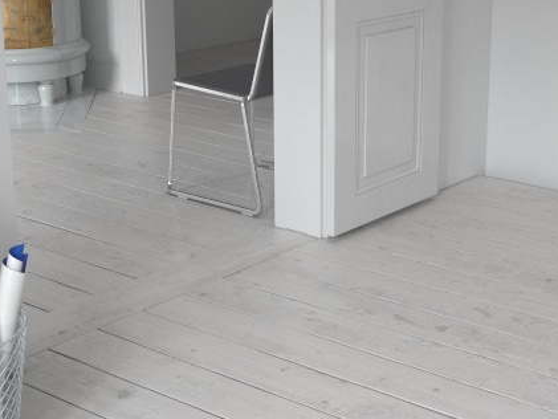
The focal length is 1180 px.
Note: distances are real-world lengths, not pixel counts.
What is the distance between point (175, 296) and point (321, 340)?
1.85ft

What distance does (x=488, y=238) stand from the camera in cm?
420

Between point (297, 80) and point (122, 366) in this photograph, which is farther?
point (297, 80)

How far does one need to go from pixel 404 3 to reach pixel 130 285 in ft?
4.63

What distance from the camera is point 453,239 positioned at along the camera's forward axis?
4198 mm

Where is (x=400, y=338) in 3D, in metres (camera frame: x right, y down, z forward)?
(0.35, 0.37, 3.38)

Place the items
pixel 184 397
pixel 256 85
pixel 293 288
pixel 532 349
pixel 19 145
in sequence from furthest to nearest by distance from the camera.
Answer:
pixel 19 145, pixel 256 85, pixel 293 288, pixel 532 349, pixel 184 397

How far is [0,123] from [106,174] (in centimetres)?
204

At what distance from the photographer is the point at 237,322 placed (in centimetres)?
352

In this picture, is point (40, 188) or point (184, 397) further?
point (40, 188)

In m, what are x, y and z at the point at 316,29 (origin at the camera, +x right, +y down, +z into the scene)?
(0.13, -0.61, 4.01)

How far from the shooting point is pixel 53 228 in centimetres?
437

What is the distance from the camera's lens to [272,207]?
458cm

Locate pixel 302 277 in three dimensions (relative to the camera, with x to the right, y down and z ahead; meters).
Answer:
(0.08, 0.22, 3.86)

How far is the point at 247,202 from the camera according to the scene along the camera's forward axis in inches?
183

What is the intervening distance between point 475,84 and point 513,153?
346 millimetres

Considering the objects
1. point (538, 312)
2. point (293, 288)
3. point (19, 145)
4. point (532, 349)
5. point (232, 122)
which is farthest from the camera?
point (232, 122)

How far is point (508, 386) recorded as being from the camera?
10.1 feet

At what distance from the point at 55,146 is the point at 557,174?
7.47 ft

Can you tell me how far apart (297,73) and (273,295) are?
33.1 inches

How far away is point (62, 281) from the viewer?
12.7 feet

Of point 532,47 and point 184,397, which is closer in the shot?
point 184,397

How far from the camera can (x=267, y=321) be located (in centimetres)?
352
